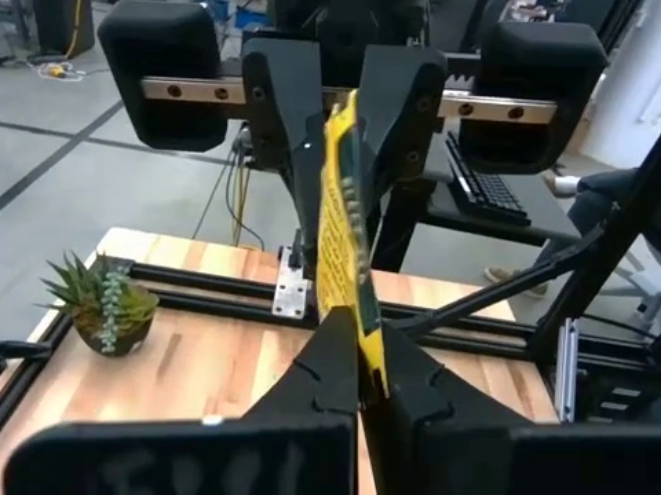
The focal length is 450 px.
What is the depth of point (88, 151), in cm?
278.5
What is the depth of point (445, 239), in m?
2.574
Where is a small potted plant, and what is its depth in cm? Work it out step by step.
Position in the image: (109, 307)
Opposite edges: (65, 262), (144, 338)
Apparent size = √((144 - 65)² + (338 - 262)²) = 110 px
Actual size ≈ 14.1 cm
Distance = focal length · actual size / apparent size = 450 · 14.1 / 110 = 57.7 cm
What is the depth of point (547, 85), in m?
0.170
